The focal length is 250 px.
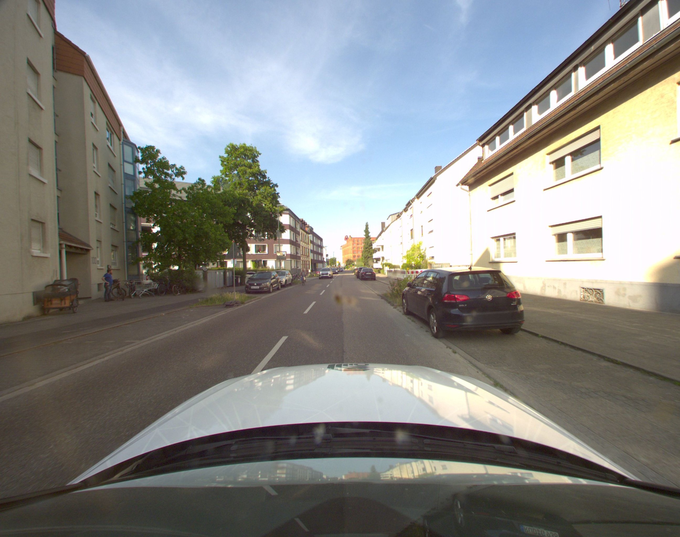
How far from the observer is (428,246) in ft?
91.6

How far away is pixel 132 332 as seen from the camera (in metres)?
6.66

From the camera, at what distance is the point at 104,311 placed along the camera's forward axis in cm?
1003

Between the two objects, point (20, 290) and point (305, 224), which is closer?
point (20, 290)

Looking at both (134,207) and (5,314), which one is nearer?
(5,314)

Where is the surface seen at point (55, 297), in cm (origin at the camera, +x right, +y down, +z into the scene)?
(-1043, 108, 918)

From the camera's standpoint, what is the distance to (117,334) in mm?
6441

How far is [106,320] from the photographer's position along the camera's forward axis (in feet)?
26.5

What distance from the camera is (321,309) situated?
9326 mm

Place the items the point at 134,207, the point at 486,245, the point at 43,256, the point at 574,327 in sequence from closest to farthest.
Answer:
1. the point at 574,327
2. the point at 43,256
3. the point at 486,245
4. the point at 134,207

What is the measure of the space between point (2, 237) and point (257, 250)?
4130 centimetres

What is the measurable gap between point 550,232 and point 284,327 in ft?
34.1

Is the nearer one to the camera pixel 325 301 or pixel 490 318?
pixel 490 318

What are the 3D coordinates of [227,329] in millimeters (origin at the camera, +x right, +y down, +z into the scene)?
(-3057, 1621, 6627)

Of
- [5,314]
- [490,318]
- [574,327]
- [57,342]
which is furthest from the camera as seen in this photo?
[5,314]

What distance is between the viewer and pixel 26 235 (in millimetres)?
8521

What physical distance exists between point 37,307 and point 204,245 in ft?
37.6

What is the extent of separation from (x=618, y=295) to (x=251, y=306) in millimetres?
12484

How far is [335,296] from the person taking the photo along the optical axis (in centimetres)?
1333

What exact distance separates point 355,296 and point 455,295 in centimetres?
839

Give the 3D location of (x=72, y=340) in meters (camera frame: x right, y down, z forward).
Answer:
(-6.28, 1.68, 5.88)

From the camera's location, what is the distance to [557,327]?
17.7 ft

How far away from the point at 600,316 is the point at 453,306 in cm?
431
